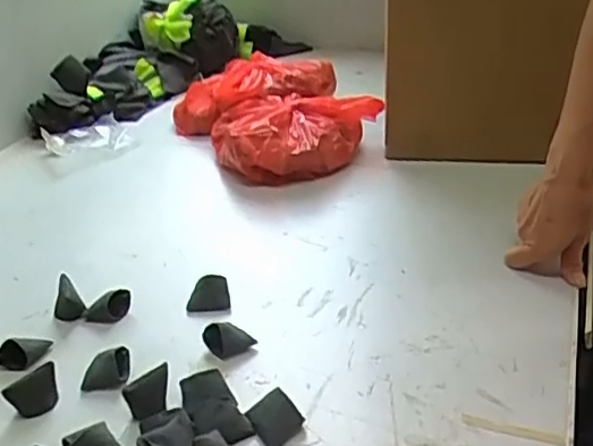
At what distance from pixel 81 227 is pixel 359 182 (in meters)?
0.362

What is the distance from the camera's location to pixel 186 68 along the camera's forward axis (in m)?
1.247

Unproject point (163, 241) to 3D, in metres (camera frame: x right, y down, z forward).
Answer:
(-0.155, 0.021, 0.770)

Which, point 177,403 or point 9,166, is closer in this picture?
point 177,403

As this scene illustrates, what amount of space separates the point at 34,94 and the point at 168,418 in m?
0.738

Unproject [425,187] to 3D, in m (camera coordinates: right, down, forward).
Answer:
(0.171, -0.047, 0.875)

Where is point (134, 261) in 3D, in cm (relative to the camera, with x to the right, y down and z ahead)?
(-18.6, 4.4, 75.4)

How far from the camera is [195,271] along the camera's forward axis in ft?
2.315

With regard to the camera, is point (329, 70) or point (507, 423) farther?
point (329, 70)

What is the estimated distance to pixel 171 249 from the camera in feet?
2.485

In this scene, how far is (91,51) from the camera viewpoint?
3.869 ft

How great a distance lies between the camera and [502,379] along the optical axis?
55.7cm

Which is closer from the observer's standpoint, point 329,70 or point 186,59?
point 329,70

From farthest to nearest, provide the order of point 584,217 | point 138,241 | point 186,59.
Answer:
point 186,59 > point 138,241 > point 584,217

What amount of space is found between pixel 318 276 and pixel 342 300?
4.4 centimetres

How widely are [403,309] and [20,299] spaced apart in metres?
0.407

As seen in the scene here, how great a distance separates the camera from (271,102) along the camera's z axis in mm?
994

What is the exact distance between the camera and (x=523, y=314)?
63.3 cm

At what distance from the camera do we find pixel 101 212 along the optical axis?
2.786 feet

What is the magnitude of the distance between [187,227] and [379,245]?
0.751ft

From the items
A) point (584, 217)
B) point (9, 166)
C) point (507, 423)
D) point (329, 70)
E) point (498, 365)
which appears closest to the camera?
point (507, 423)

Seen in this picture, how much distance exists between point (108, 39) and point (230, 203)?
0.551 metres

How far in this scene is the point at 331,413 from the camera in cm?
53.4
